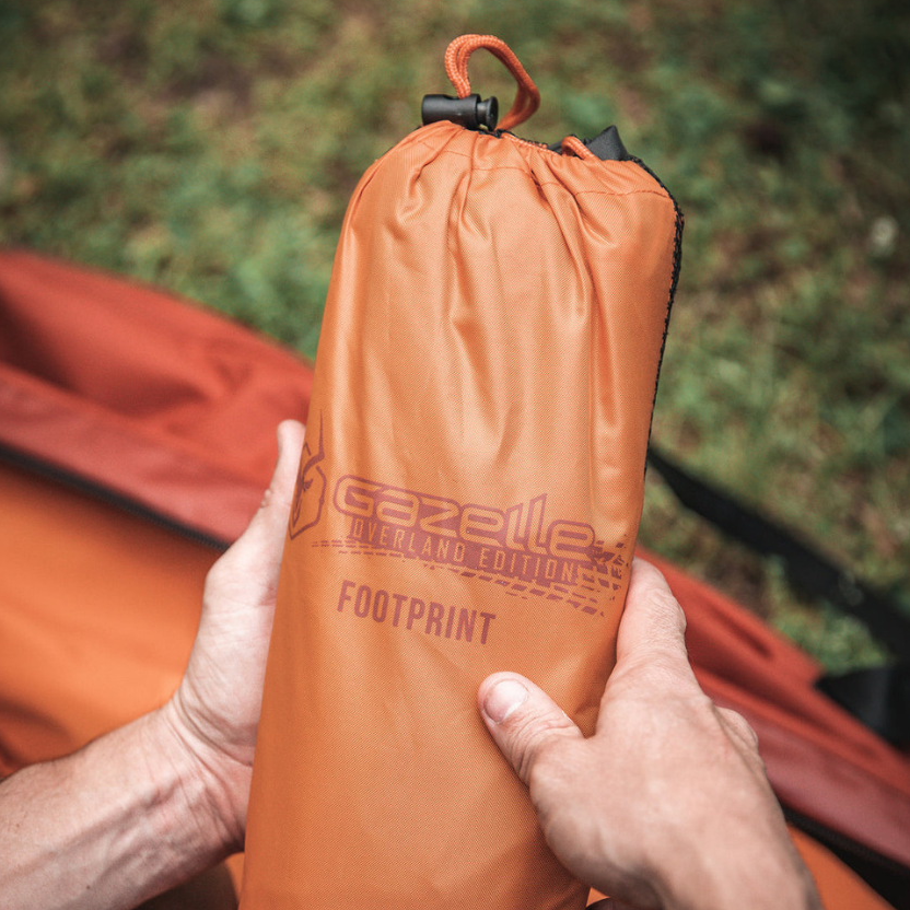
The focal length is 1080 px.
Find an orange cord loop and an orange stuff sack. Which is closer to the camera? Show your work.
Orange cord loop: at (512, 65), depth ≈ 39.3 cm
Orange stuff sack: at (454, 580), depth ≈ 35.6 cm
Compare the depths: 35.6 < 39.3
Closer to the camera: orange stuff sack
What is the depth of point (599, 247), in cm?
35.9
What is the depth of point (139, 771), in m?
0.425
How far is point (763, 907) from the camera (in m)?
0.303
